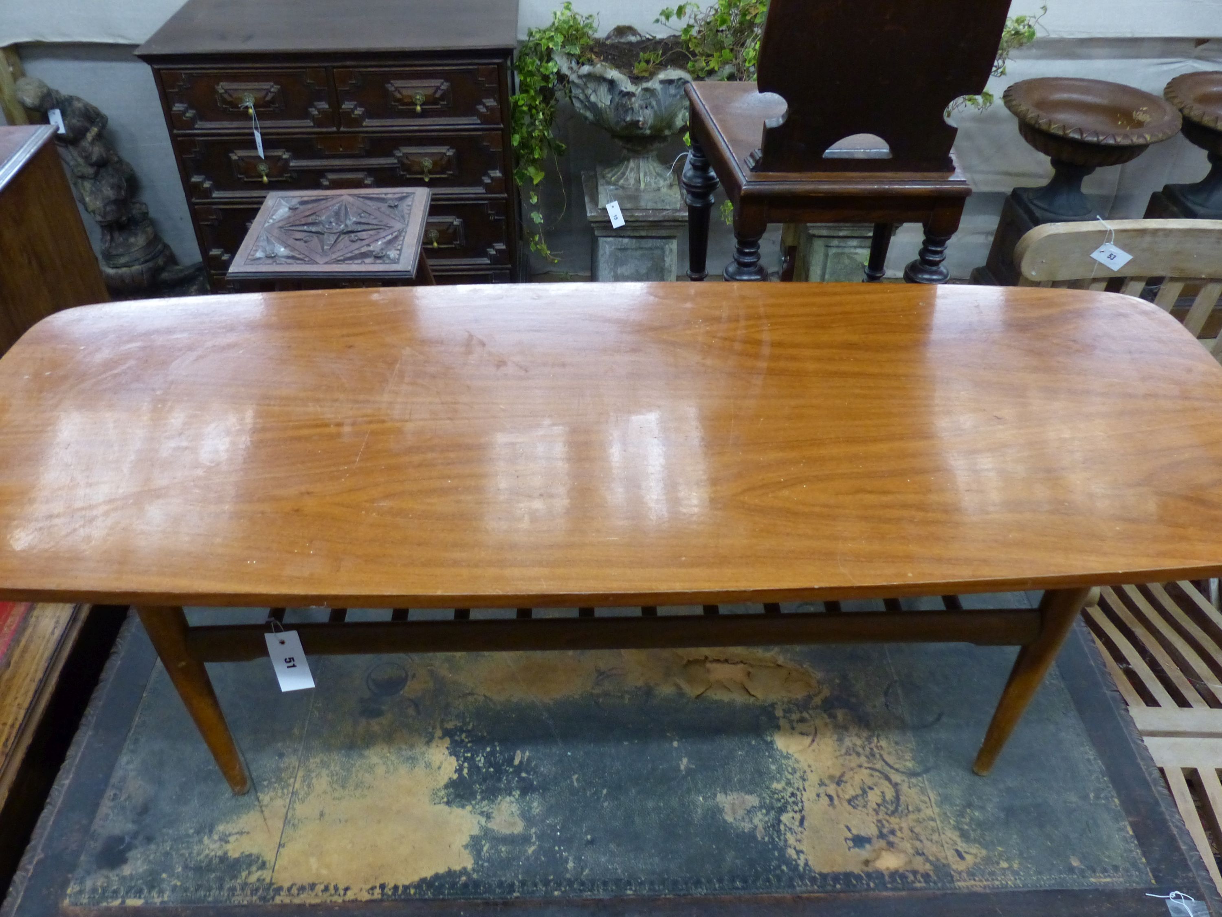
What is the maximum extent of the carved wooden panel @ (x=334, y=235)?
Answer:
0.30 meters
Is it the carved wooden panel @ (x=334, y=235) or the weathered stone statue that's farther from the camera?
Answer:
the weathered stone statue
